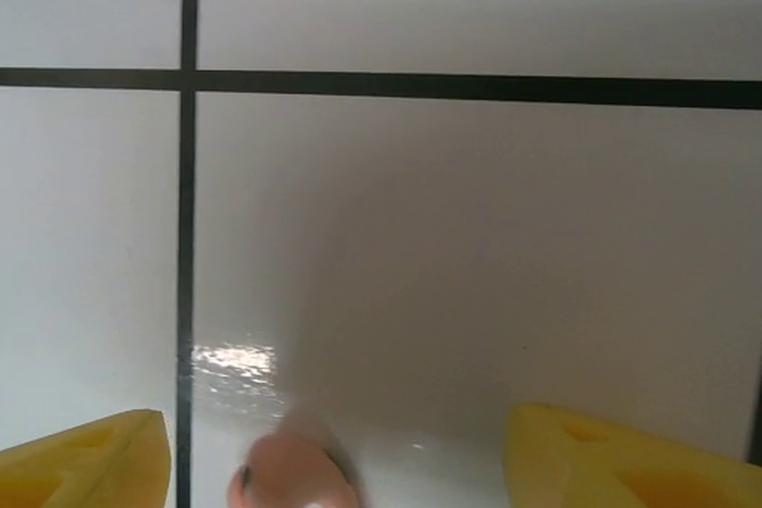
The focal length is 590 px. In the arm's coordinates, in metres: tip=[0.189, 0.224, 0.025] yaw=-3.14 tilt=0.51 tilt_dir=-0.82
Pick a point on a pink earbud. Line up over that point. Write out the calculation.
Pink earbud: pixel (287, 474)
Where the gripper would land: (366, 398)
Offset right in the image ≈ -0.015 m
Offset up in the image ≈ -0.015 m
Image right, in the arm's axes = (cos(yaw), sin(yaw)) = (cos(-3.14), sin(-3.14)) = (-1.000, -0.002)
Image up, in the arm's axes = (-sin(yaw), cos(yaw)) = (0.002, -1.000)
Move = offset right × image right + offset up × image up = -0.015 × (-1.000, -0.002) + (-0.015) × (0.002, -1.000) = (0.015, 0.015) m
Goal = tip + move = (0.189, 0.224) + (0.015, 0.015) = (0.204, 0.239) m
Length of the move = √(0.015² + 0.015²) = 0.021 m
Lined up before the move (within 0.02 m)? 0.021 ≥ 0.02, so no
